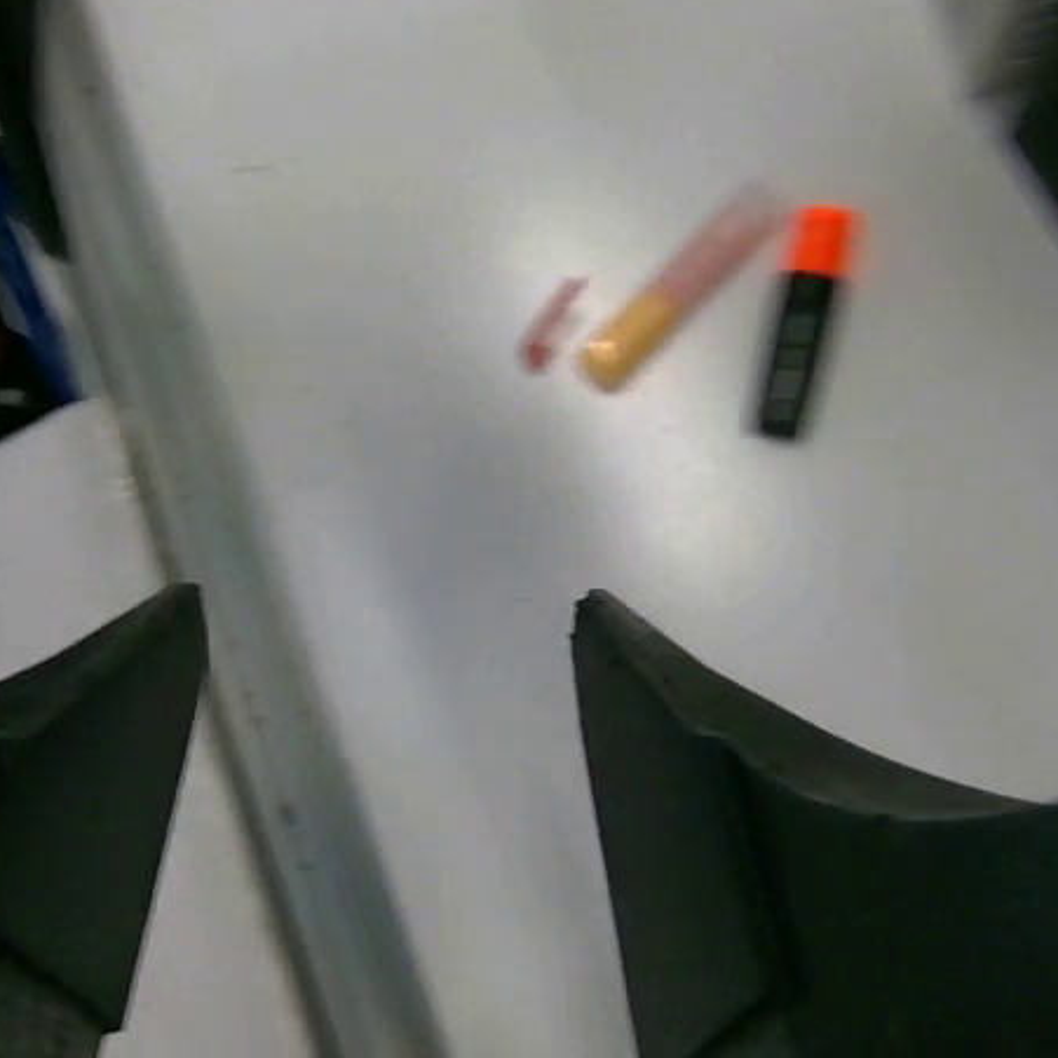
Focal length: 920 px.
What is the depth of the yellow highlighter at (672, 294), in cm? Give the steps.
Real span ~ 12.1 cm
Endpoints: (589, 378), (770, 197)
Span in the image = sqrt((770 - 589)**2 + (378 - 197)**2) = 256 px
Distance from the camera = focal length * real span / span in the image = 920 * 12.1 / 256 = 43.5 cm
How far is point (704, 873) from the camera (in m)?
0.081
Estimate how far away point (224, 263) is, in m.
0.525
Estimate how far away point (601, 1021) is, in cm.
38.9
